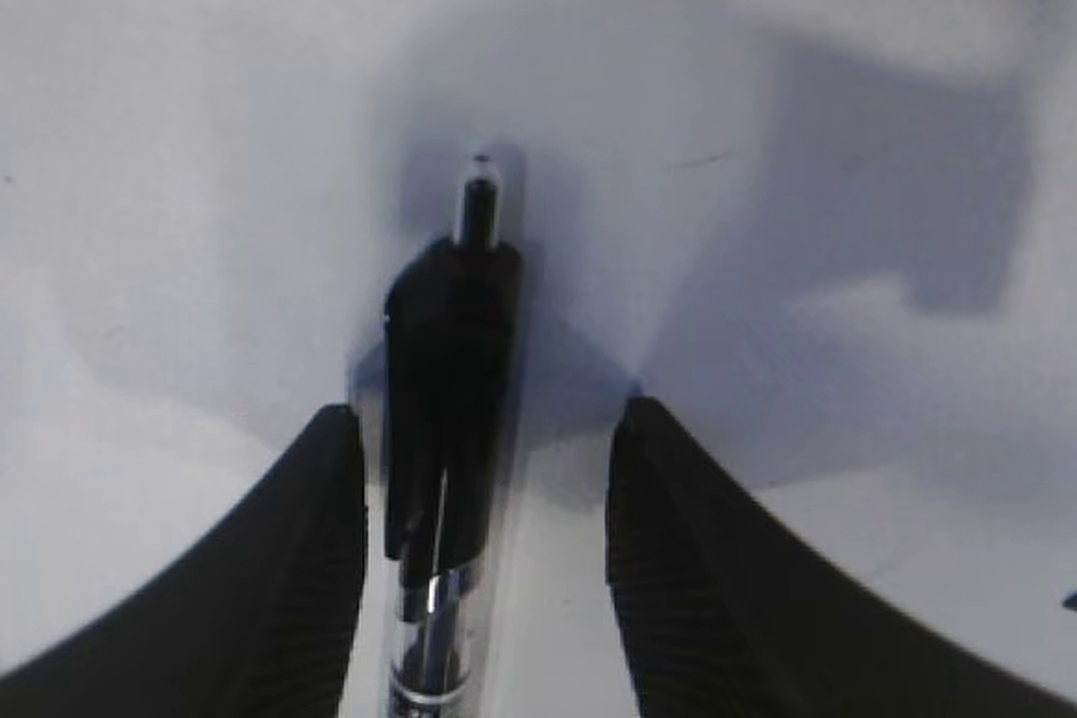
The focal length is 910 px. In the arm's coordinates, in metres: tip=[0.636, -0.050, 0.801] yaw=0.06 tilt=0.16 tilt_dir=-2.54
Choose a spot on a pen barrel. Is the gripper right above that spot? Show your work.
Pen barrel: at (446, 441)
Spot straight below the gripper: (479, 429)
Gap right in the picture: about -0.003 m
Gap up in the picture: about 0.007 m
Picture right, in the arm's axes = (cos(yaw), sin(yaw)) = (cos(0.06), sin(0.06)) = (0.998, 0.060)
Picture up, in the arm's axes = (-sin(yaw), cos(yaw)) = (-0.060, 0.998)
Move = gap right * picture right + gap up * picture up = -0.003 * (0.998, 0.060) + 0.007 * (-0.060, 0.998) = (-0.003, 0.007) m
Target = tip + move = (0.636, -0.050) + (-0.003, 0.007) = (0.633, -0.043) m
Length of the move = sqrt((-0.003)^2 + 0.007^2) = 0.008 m
Lined up (within 0.02 m)? 0.008 < 0.02, so yes
